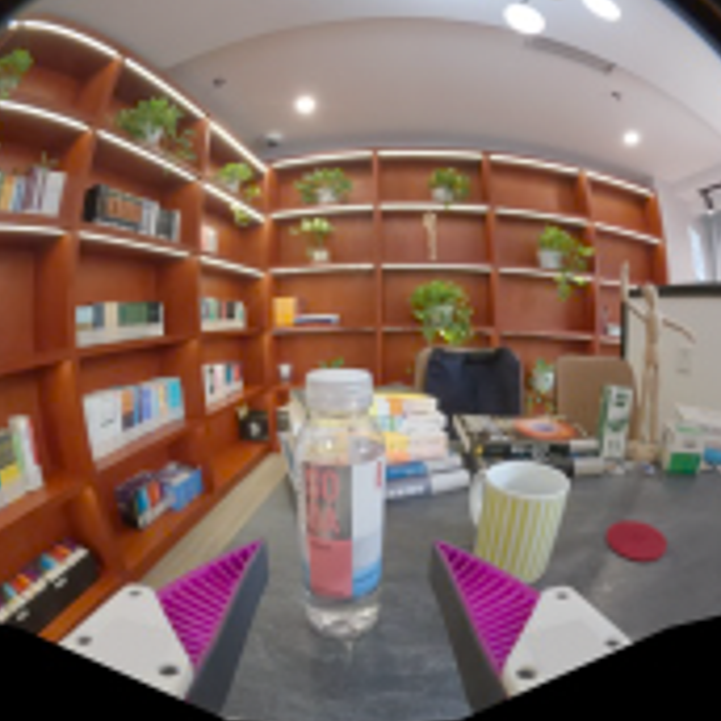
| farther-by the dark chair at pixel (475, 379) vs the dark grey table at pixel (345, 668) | 3.2 feet |
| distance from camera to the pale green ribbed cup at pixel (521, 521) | 0.8 feet |
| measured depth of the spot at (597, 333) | 7.3 feet |
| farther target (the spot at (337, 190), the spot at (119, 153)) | the spot at (337, 190) |
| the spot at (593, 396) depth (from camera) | 3.5 feet |
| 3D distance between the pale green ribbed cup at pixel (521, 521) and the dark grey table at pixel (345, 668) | 0.6 feet |
